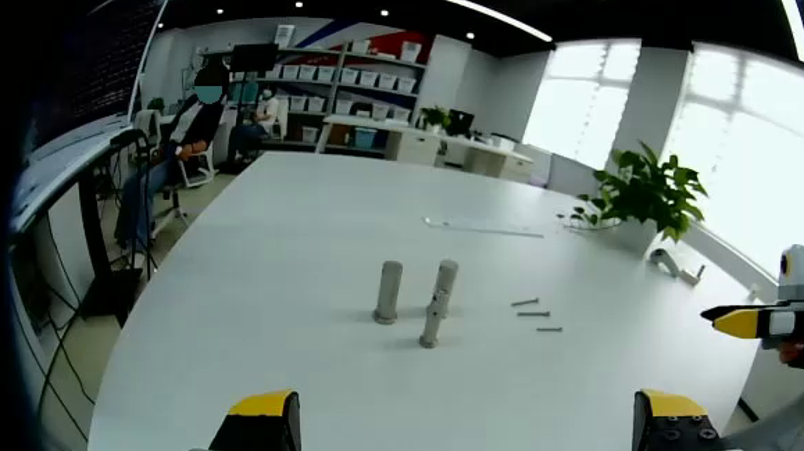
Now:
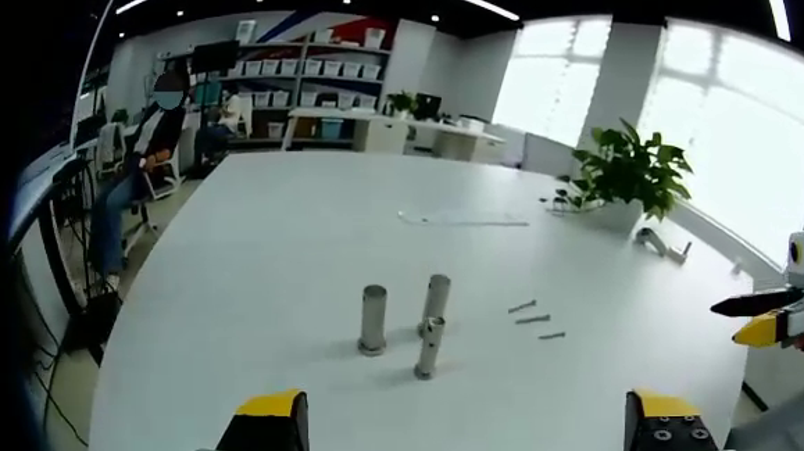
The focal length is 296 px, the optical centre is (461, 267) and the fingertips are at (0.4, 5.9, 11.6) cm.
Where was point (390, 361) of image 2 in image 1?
[399, 330]
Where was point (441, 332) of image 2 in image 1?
[445, 304]
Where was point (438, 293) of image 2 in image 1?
[446, 274]
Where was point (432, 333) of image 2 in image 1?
[436, 303]
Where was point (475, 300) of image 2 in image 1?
[484, 296]
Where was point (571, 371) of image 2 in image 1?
[565, 361]
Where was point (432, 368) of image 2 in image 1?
[435, 338]
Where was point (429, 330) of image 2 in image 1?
[434, 300]
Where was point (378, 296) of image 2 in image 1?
[394, 271]
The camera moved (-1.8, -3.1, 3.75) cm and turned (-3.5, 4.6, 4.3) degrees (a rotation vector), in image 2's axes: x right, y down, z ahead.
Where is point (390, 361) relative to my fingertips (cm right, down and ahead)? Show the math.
Match in image 1: (399, 330)
Lens distortion: too large to triangulate
Estimated depth ~ 24.9 cm
Right of the camera ~ -6.3 cm
Down from the camera ~ 8.4 cm
Offset = (right, down, depth) - fingertips = (-6.3, 8.4, 24.9) - (0.4, 5.9, 11.6) = (-6.7, 2.5, 13.3) cm
Between the fingers? no
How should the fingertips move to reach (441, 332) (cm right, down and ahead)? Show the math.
Match in image 1: (445, 304)
Lens distortion: small
With the camera's turn undone = (445, 304) rotated by (3.5, -4.6, -4.3) degrees = (423, 288)
Shift in y = 288 - 332 = -44 px
Pixels from centre = 288 - 267 = 21 px
Depth = (focal length * move down - pixels from centre * move ahead) / shift = (296 * (-3.1) - 21 * 3.75) / (-44) = (-917.6 - 78.75) / (-44) = -996.35 / (-44) = 22.6 cm
Right of the camera = (x - centre x) * depth / focal length = (441 - 461) * 22.6 / 296 = -1.5 cm
Down from the camera = (y - centre y) * depth / focal length = (332 - 267) * 22.6 / 296 = 5.0 cm
Offset = (right, down, depth) - fingertips = (-1.5, 5.0, 22.6) - (0.4, 5.9, 11.6) = (-1.9, -0.9, 11.0) cm
Between the fingers? no
